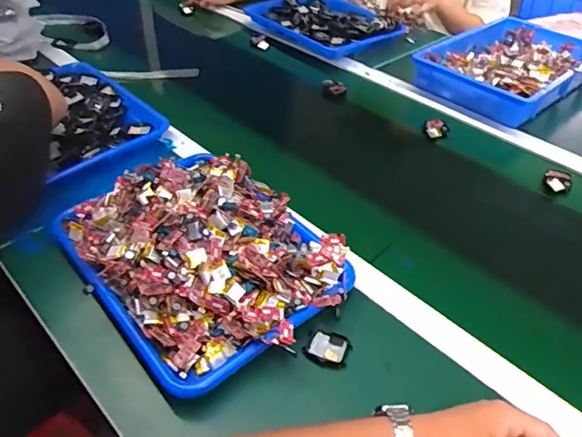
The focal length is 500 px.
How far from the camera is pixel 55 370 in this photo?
804 millimetres

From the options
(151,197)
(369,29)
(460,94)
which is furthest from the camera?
(369,29)

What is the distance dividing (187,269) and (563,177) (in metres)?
0.567

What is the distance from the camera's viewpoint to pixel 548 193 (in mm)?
740

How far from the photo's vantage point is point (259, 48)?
3.531 feet

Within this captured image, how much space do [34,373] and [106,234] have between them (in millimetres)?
337

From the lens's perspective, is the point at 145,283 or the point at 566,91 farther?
the point at 566,91

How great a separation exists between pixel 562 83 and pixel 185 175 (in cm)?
67.6

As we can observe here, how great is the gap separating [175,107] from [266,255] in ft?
4.069

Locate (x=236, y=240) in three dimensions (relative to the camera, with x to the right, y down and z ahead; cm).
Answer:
(-6.1, 2.5, 55.7)

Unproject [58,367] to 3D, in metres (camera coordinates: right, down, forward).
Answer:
(-0.378, 0.243, 0.808)

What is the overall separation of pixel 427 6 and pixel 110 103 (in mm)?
730

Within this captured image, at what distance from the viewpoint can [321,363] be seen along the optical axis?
1.711 ft

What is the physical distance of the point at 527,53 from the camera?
1041mm

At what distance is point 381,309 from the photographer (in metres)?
0.561

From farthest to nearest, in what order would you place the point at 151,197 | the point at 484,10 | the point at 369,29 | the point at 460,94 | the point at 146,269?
1. the point at 484,10
2. the point at 369,29
3. the point at 460,94
4. the point at 151,197
5. the point at 146,269

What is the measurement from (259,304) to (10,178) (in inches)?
14.73

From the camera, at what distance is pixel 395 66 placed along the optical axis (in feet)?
3.574

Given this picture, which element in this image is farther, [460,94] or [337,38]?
[337,38]

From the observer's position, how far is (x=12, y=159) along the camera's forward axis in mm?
623

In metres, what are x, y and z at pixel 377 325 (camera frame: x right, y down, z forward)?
(0.097, 0.120, 0.557)

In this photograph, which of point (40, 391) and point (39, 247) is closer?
point (39, 247)

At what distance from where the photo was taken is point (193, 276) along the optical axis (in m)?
0.530
